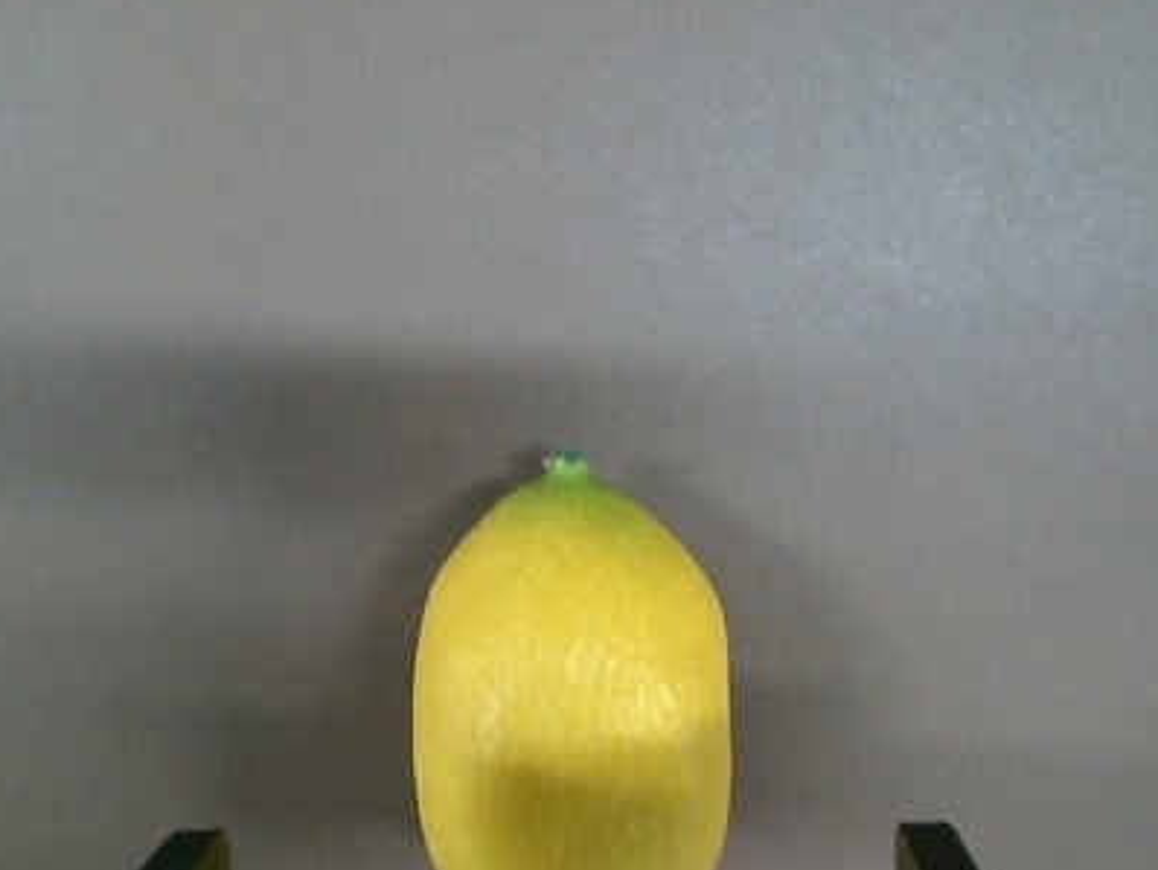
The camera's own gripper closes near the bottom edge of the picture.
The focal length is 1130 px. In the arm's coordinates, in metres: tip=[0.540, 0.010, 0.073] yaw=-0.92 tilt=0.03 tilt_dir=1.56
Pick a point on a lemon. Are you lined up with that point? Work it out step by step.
Lemon: pixel (571, 676)
Spot straight below the gripper: (576, 786)
Gap right in the picture ≈ -0.001 m
Gap up in the picture ≈ 0.018 m
Picture right, in the arm's axes = (cos(yaw), sin(yaw)) = (cos(-0.92), sin(-0.92)) = (0.606, -0.796)
Picture up, in the arm's axes = (-sin(yaw), cos(yaw)) = (0.796, 0.606)
Move = gap right × picture right + gap up × picture up = -0.001 × (0.606, -0.796) + 0.018 × (0.796, 0.606) = (0.014, 0.012) m
New position = tip + move = (0.540, 0.010) + (0.014, 0.012) = (0.554, 0.022) m
Distance to move = √(0.014² + 0.012²) = 0.018 m
Lined up (within 0.02 m)? 0.018 < 0.02, so yes
